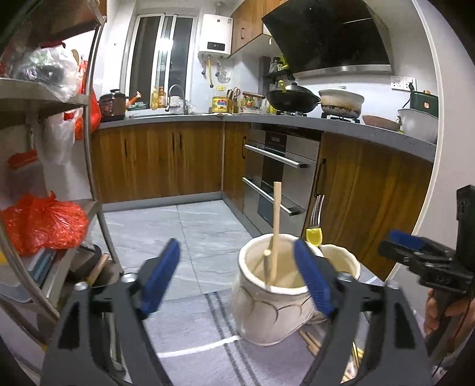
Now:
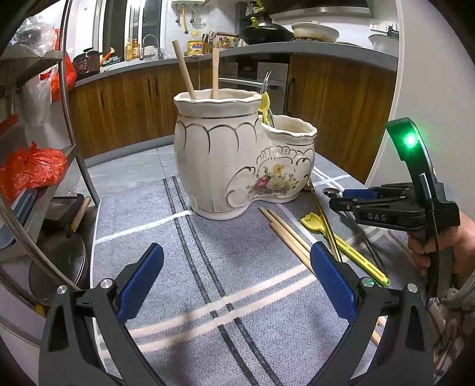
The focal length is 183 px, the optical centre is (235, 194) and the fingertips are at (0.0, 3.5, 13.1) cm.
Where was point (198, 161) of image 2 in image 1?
[263, 325]
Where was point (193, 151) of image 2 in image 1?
[260, 318]
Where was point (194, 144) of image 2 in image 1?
[262, 315]
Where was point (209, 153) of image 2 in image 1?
[274, 323]
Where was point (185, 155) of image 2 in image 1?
[250, 319]
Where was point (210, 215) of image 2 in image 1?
[258, 343]
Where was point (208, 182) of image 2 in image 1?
[267, 333]
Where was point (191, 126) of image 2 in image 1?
[261, 302]
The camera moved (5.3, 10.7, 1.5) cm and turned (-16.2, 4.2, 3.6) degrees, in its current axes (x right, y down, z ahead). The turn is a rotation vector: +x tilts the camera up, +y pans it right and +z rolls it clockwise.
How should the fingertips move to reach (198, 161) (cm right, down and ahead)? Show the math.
Same point in image 1: (263, 325)
Lens distortion: too large to triangulate
Depth by eye ≈ 15.4 cm
Right of the camera ≈ -3.2 cm
Down from the camera ≈ -2.9 cm
From the fingertips = (right, down, depth) - fingertips = (-3.2, -2.9, 15.4) - (0.0, 3.5, 13.1) = (-3.2, -6.4, 2.3) cm
Between the fingers? no
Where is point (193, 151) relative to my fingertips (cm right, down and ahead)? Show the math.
Same point in image 1: (260, 318)
Lens distortion: too large to triangulate
Depth by eye ≈ 15.1 cm
Right of the camera ≈ -3.6 cm
Down from the camera ≈ -3.7 cm
From the fingertips = (right, down, depth) - fingertips = (-3.6, -3.7, 15.1) - (0.0, 3.5, 13.1) = (-3.6, -7.2, 2.0) cm
Between the fingers? no
